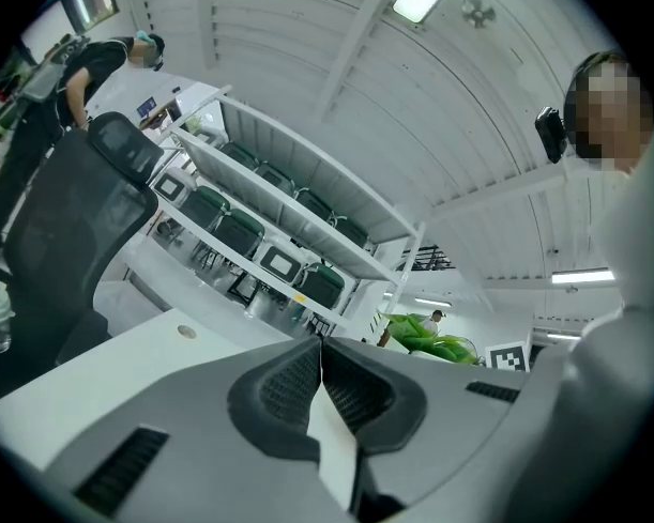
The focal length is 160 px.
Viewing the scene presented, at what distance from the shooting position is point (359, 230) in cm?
118.6

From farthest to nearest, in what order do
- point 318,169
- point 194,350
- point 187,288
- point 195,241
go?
1. point 195,241
2. point 318,169
3. point 187,288
4. point 194,350

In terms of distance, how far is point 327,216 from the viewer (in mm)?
1126

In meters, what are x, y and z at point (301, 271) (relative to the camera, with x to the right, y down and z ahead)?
(-0.167, 0.063, 1.048)

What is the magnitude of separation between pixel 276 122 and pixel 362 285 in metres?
1.589

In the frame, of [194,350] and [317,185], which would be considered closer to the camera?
[194,350]

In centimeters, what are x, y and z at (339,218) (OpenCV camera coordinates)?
(9.3, -30.7, 113.9)

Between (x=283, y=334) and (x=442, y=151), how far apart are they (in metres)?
2.532

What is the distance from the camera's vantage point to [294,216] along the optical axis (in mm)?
1075

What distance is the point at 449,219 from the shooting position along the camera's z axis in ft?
6.969

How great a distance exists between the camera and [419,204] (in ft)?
6.834

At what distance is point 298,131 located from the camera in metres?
1.730

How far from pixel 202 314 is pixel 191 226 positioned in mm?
514

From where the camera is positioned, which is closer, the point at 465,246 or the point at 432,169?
the point at 432,169

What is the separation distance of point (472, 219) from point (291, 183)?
2454mm

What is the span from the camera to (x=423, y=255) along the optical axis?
5.066 metres

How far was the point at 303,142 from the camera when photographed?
952mm

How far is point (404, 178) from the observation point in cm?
197.7

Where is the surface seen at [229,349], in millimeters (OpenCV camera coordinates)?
(-316, 290, 447)

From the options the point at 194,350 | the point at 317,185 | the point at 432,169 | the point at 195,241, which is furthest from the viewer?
the point at 195,241

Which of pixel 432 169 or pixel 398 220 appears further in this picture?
pixel 432 169

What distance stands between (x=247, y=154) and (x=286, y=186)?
0.383m

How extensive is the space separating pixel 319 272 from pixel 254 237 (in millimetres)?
473
